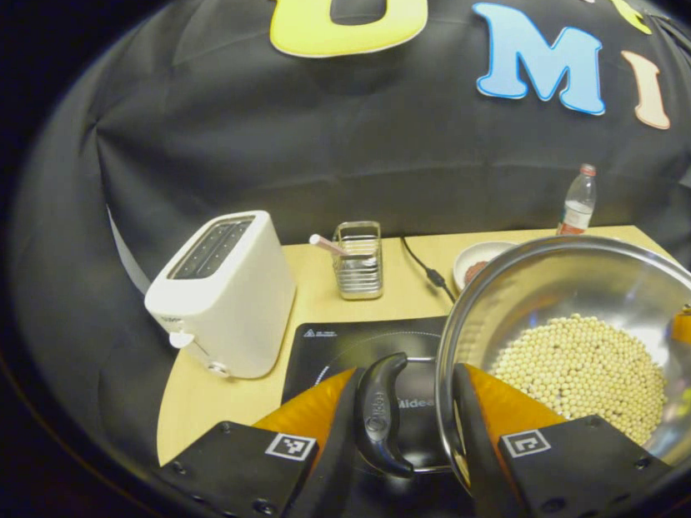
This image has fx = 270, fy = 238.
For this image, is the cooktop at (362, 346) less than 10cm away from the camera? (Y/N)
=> N
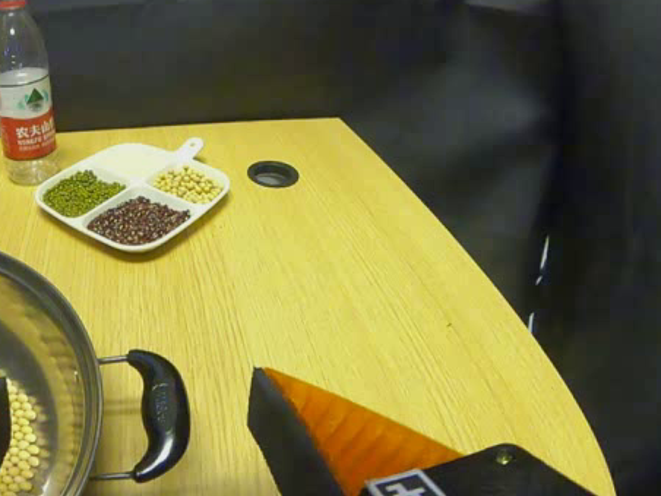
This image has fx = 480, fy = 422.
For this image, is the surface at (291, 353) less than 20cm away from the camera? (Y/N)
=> N
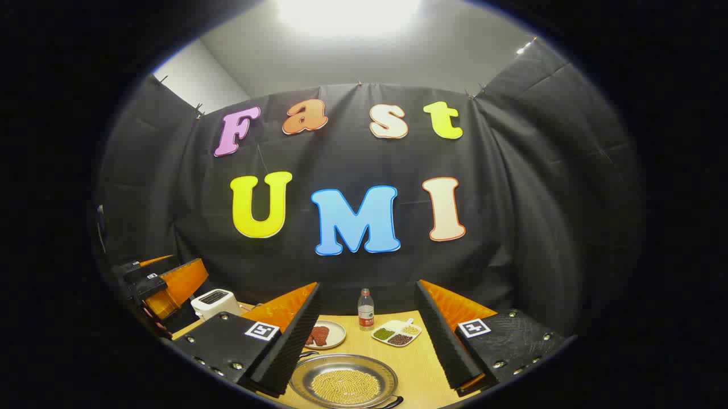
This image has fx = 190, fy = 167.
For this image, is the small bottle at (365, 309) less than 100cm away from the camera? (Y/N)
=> Y
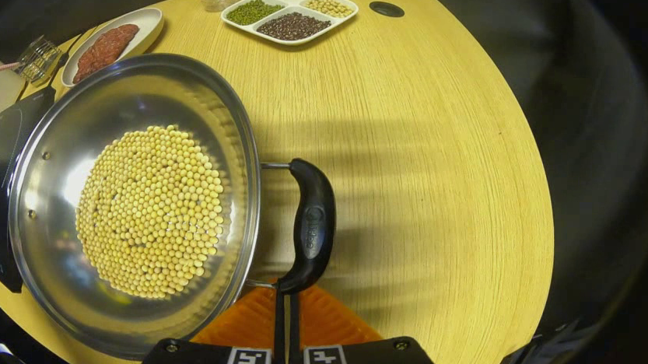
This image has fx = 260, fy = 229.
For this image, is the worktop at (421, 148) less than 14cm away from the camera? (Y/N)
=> N
